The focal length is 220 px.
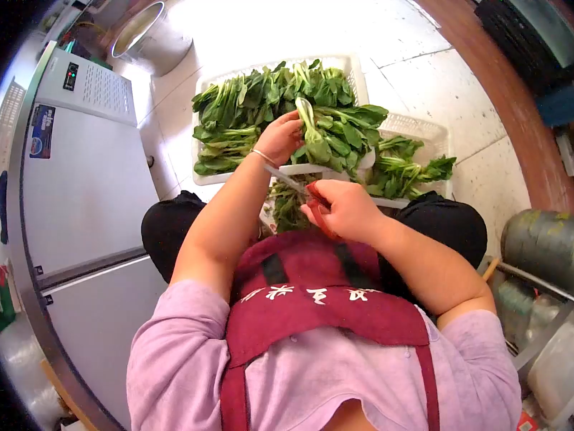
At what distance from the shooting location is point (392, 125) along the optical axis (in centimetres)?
69.0

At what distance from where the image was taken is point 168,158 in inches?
37.04

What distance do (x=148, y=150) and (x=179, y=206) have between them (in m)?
0.72

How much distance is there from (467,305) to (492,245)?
0.82 metres

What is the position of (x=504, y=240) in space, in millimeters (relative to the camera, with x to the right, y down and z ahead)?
(980, 100, 631)

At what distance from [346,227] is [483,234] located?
0.30 m

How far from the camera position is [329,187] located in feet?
0.96

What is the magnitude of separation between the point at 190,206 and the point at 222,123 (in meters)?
0.22

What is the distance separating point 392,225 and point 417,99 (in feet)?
2.63

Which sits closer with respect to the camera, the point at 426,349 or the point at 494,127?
the point at 426,349

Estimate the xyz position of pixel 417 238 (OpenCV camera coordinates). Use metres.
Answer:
(0.180, 0.031, 0.267)

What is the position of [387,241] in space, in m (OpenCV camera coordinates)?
(0.128, 0.032, 0.262)

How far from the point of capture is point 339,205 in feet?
0.91

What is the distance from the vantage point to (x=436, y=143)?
2.171ft

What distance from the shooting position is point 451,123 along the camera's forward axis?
0.69 metres

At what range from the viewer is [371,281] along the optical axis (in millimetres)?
389

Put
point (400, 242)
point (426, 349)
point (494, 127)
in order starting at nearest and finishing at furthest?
point (426, 349) → point (400, 242) → point (494, 127)

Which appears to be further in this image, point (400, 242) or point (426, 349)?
point (400, 242)

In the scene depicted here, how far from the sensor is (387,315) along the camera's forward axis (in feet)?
0.64

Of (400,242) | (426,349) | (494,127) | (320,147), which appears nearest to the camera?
(426,349)

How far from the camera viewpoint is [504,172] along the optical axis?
2.138 feet

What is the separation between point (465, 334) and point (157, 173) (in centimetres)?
122.5

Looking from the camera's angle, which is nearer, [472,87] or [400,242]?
[400,242]
